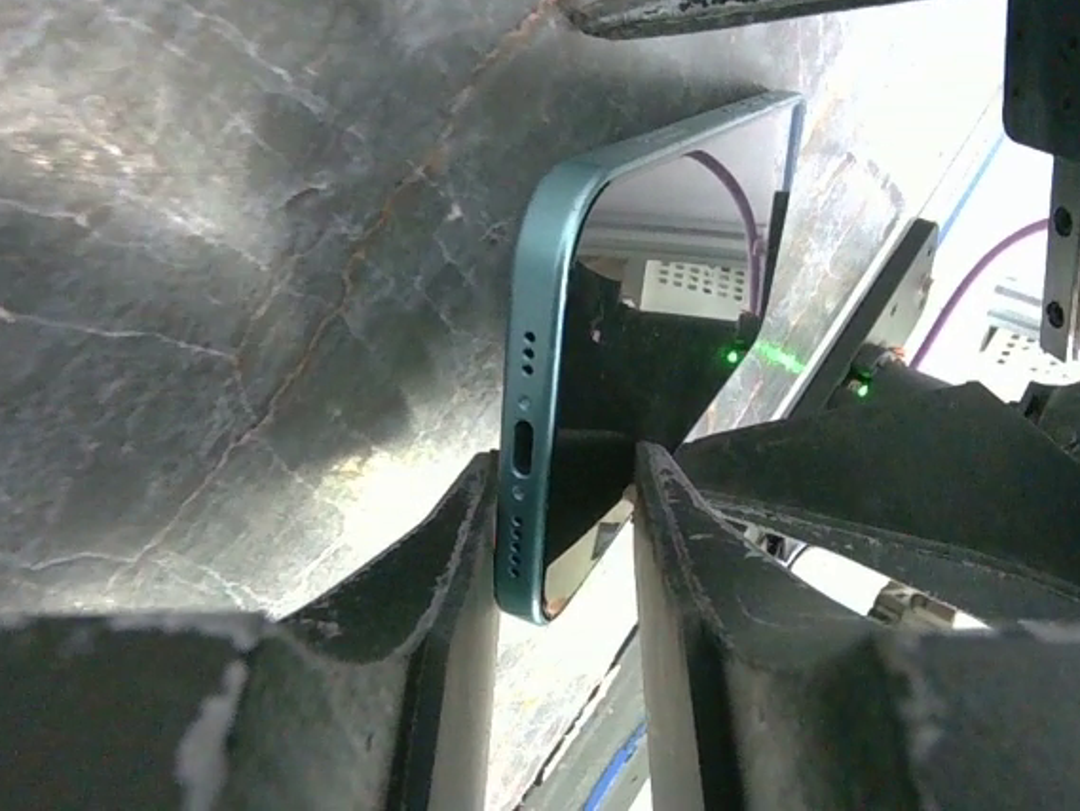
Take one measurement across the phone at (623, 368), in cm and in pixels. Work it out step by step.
Real size ≈ 7.6 cm
Edge pixels: (581, 583), (671, 127)
Apparent size = sqrt((671 - 581)^2 + (583 - 127)^2) = 465 px
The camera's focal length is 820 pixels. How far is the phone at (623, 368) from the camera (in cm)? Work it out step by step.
Distance from the camera = focal length * real size / apparent size = 820 * 7.6 / 465 = 13.4 cm
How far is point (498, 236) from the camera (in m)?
0.146
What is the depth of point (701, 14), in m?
0.120
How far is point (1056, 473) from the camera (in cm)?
15.2
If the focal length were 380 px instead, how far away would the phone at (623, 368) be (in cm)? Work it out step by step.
Distance from the camera = focal length * real size / apparent size = 380 * 7.6 / 465 = 6.2 cm
